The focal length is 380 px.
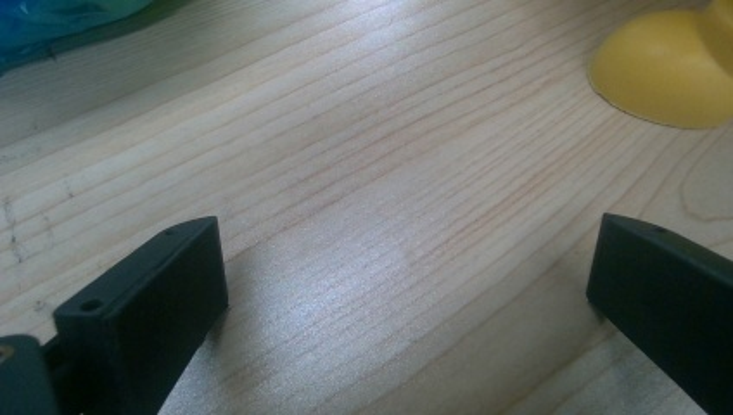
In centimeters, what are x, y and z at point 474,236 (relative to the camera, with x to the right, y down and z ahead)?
(3.0, 0.8, 10.5)

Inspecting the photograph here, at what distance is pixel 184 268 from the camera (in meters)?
0.069

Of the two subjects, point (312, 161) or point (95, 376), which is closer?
point (95, 376)

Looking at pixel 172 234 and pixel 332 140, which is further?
pixel 332 140

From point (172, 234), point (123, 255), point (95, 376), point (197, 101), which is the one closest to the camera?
point (95, 376)

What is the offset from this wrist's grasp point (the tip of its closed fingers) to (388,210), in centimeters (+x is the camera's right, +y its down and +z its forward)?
(-0.4, -0.6, -0.5)

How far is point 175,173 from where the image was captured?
4.41 inches

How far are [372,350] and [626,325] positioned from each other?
0.055 metres

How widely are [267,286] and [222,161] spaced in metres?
0.042

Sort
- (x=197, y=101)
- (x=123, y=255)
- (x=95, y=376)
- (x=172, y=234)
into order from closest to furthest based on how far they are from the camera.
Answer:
(x=95, y=376) < (x=172, y=234) < (x=123, y=255) < (x=197, y=101)

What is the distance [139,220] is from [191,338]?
0.164 ft

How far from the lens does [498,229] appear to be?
0.106m

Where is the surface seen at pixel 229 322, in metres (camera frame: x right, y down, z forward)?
(-0.034, 0.029, 0.094)

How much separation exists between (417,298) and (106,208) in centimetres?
9.1

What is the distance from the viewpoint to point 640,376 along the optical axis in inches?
3.51

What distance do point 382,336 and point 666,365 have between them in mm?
57

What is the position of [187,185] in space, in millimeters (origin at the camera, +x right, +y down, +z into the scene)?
(-52, -6, 110)

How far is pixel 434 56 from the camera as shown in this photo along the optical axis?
135 mm

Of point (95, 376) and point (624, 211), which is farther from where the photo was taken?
point (624, 211)

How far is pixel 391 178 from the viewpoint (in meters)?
0.112

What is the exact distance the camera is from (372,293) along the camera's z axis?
0.097 meters

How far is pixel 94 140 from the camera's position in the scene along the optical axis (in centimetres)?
11.7

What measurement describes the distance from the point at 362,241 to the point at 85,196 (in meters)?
0.082

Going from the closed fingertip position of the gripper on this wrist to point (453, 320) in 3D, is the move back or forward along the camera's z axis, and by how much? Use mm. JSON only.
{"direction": "back", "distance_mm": 18}

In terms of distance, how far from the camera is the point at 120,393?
0.177ft

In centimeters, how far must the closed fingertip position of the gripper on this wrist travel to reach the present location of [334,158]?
3.0

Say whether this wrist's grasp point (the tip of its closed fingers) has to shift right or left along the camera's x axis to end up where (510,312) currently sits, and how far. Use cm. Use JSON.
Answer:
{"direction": "right", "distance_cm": 2.6}
